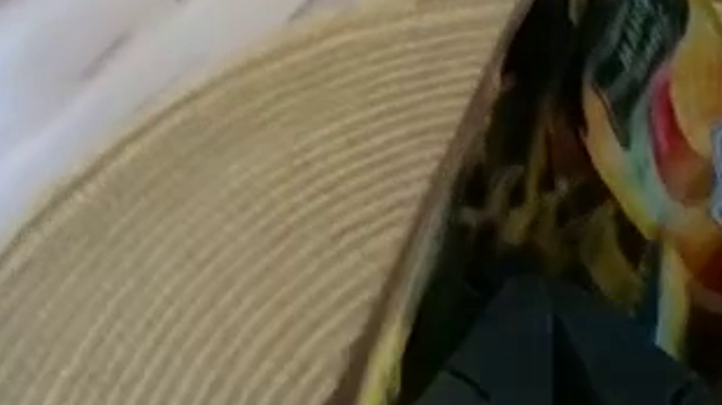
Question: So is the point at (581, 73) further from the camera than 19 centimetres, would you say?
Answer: nope

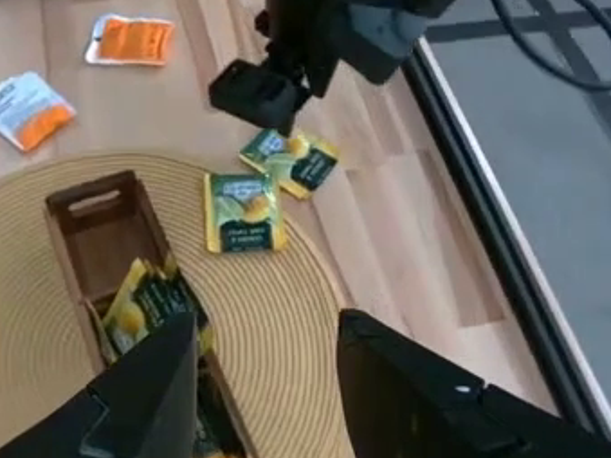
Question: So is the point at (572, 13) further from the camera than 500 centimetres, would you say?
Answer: nope

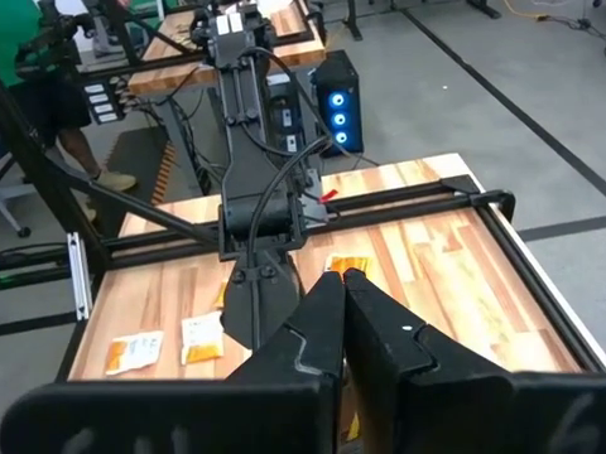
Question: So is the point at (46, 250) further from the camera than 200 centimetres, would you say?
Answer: nope

